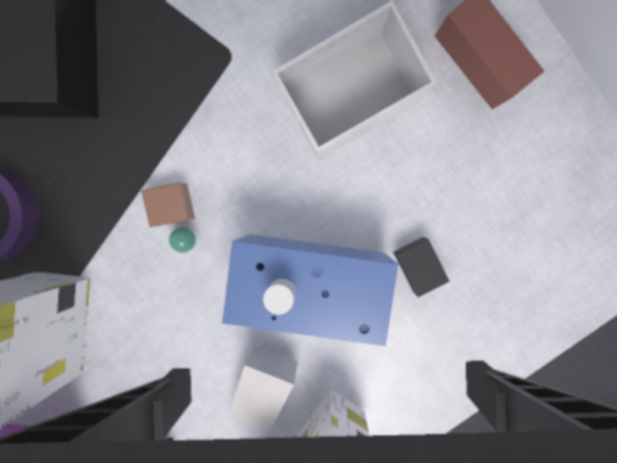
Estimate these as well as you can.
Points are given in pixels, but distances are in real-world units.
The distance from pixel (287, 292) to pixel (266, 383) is 12 cm.
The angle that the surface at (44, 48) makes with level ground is 0°.
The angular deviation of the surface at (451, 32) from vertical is 1°.
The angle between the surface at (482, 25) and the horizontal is 0°.
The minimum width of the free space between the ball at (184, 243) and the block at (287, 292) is 5 cm.
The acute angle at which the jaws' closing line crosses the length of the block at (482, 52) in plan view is 52°.
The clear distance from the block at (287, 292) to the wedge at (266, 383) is 5 cm.
